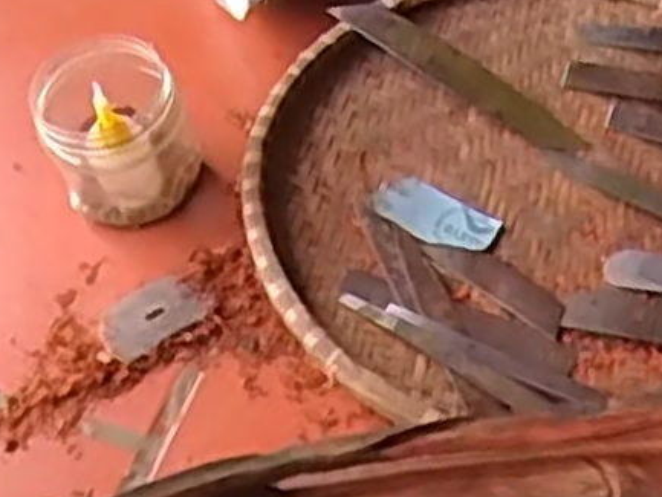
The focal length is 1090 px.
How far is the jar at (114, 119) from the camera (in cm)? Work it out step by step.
Opposite edges: (74, 44), (161, 219)
True span ≈ 10.7 cm
Span in the image = √((161 − 74)² + (219 − 44)²) = 195 px
Distance from the camera = focal length × true span ÷ span in the image = 1090 × 10.7 ÷ 195 = 59.8 cm
